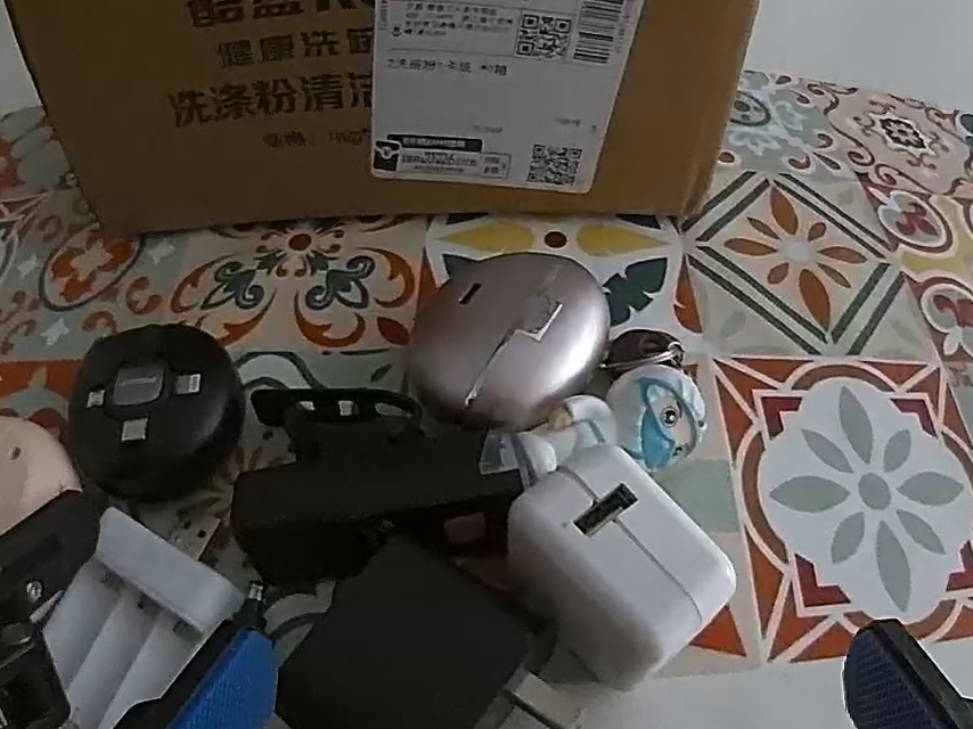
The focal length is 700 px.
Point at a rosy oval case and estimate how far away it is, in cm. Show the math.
Pixel: (510, 338)
Opposite edges: (411, 330), (606, 350)
Apparent span = sqrt((606 - 411)**2 + (350 - 330)**2) = 196 px
Physical span ~ 5.4 cm
Distance from the camera = focal length * physical span / apparent span = 700 * 5.4 / 196 = 19.3 cm
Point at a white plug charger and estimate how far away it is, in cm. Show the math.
Pixel: (624, 555)
Opposite edges: (535, 480), (687, 647)
Apparent span = sqrt((687 - 535)**2 + (647 - 480)**2) = 226 px
Physical span ~ 4.6 cm
Distance from the camera = focal length * physical span / apparent span = 700 * 4.6 / 226 = 14.2 cm
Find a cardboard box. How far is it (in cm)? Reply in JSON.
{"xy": [379, 19], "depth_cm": 16.8}
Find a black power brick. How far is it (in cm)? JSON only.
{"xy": [402, 669], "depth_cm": 13.6}
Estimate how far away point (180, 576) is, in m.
0.153
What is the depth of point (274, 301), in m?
0.221
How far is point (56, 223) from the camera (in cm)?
24.0
